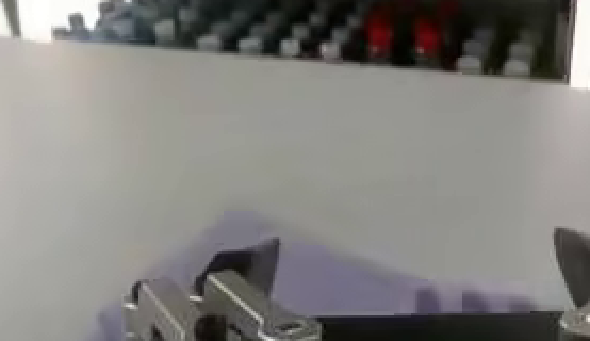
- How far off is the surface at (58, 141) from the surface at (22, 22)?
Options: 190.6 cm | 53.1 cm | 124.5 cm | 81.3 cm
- 190.6 cm
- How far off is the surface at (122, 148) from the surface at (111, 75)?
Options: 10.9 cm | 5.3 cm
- 10.9 cm
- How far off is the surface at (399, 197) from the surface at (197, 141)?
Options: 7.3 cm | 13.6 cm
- 13.6 cm
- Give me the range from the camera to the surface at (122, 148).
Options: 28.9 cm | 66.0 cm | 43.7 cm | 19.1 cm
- 43.7 cm
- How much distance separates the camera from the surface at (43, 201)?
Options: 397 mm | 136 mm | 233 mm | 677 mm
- 397 mm
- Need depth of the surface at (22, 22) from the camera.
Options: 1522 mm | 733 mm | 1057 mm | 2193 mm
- 2193 mm
